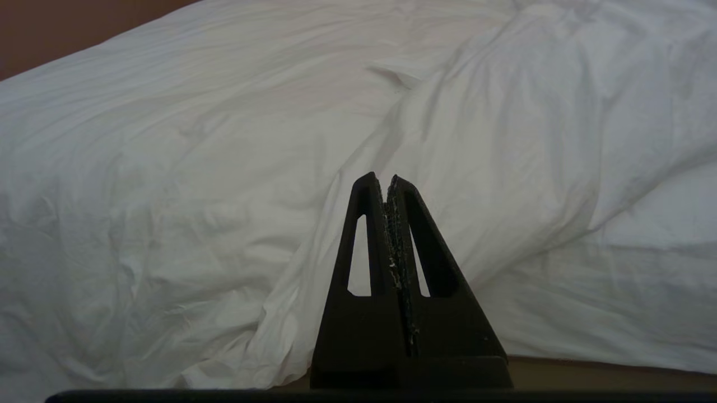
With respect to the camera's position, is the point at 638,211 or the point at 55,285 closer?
the point at 638,211

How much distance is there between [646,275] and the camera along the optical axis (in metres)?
0.434

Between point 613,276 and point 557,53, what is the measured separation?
0.915ft

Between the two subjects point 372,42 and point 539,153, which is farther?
point 372,42

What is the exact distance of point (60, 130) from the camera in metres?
0.529

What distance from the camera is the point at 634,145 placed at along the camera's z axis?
1.265 feet

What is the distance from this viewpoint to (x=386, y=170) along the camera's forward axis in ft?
1.296

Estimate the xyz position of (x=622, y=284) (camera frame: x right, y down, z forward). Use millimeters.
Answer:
(325, 101, 445)

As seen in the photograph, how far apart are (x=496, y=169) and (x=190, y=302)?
1.285ft

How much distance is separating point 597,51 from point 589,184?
0.539 ft

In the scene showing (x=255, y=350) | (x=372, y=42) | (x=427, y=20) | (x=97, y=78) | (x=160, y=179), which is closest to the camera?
(x=255, y=350)

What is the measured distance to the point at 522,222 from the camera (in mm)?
373

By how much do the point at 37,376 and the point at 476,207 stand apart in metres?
0.727

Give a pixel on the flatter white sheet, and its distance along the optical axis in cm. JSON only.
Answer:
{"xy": [615, 290], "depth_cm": 45.0}

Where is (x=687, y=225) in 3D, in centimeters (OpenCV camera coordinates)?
(38.5, 2.6, 42.2)

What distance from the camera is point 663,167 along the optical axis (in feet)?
1.273

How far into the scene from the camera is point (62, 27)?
1.597m

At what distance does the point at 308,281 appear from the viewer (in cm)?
39.3
